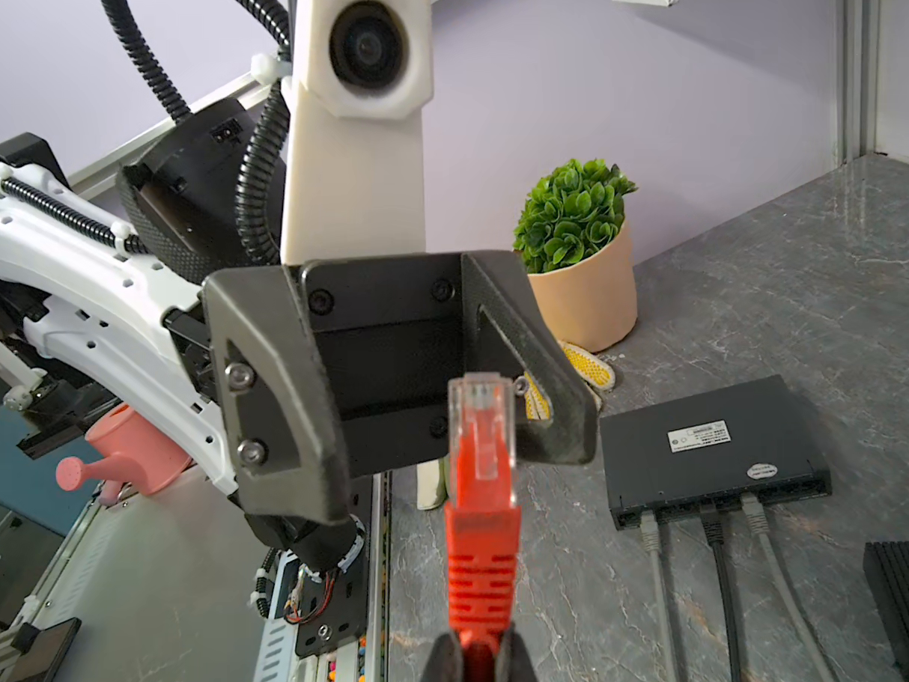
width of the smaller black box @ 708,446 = 10 centimeters
